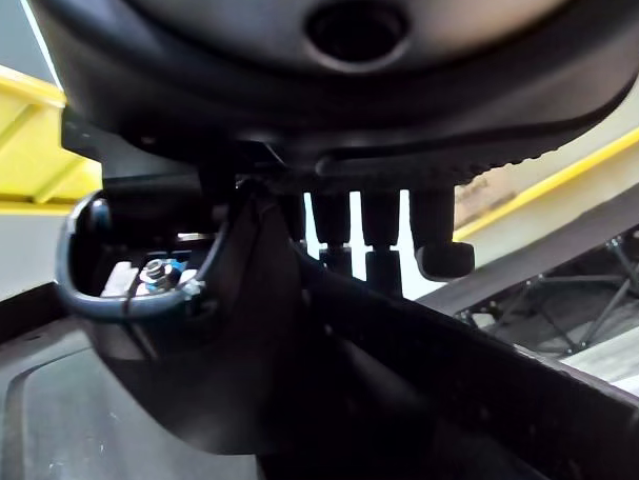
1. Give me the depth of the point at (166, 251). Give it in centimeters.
6.8 cm
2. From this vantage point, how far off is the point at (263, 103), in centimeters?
5.1 cm
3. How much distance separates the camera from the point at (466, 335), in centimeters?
6.1 cm
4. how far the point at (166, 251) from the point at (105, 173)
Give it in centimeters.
2.0 cm
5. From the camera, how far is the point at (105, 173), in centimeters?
6.7 cm
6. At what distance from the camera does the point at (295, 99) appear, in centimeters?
5.1 cm
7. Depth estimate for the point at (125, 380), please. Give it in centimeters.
6.4 cm
